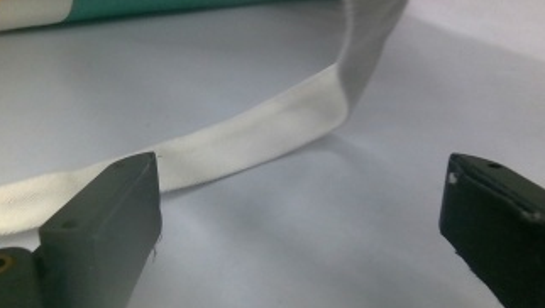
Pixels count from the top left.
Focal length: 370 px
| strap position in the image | (231, 144) |
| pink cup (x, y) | not in the image |
